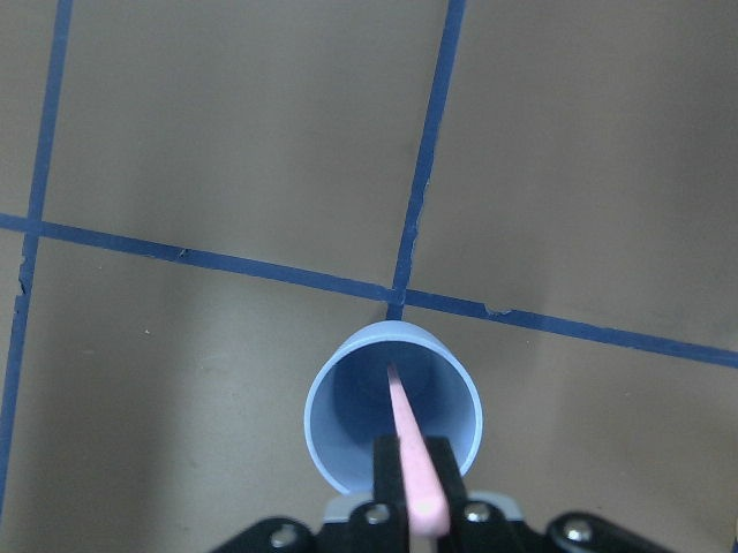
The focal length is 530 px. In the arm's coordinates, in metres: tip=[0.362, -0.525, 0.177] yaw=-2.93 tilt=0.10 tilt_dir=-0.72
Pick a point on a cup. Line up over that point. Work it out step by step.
Cup: pixel (434, 369)
Where the gripper would land: (408, 367)
Error right in the image ≈ 0.016 m
Error up in the image ≈ 0.000 m
Image right, in the arm's axes = (cos(yaw), sin(yaw)) = (cos(-2.93), sin(-2.93)) = (-0.978, -0.210)
Image up, in the arm's axes = (-sin(yaw), cos(yaw)) = (0.210, -0.978)
Move = error right × image right + error up × image up = 0.016 × (-0.978, -0.210) + 0.000 × (0.210, -0.978) = (-0.016, -0.003) m
Goal = tip + move = (0.362, -0.525) + (-0.016, -0.003) = (0.346, -0.528) m
Length of the move = √((-0.016)² + (-0.003)²) = 0.016 m
Already lined up (within 0.02 m)? 0.016 < 0.02, so yes
